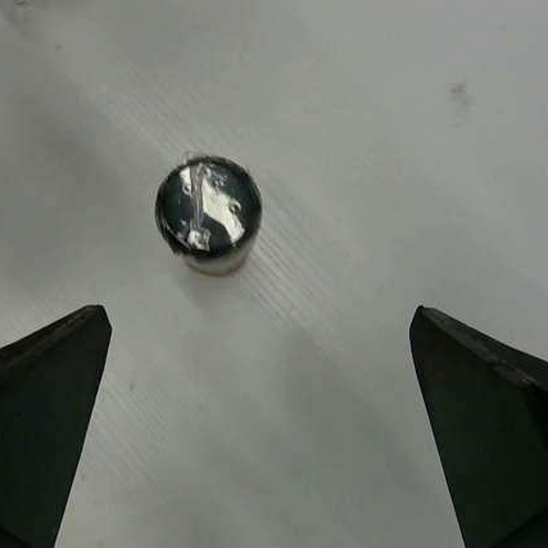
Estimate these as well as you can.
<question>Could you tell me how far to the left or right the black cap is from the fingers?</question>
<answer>Around 0.7 inches to the left.</answer>
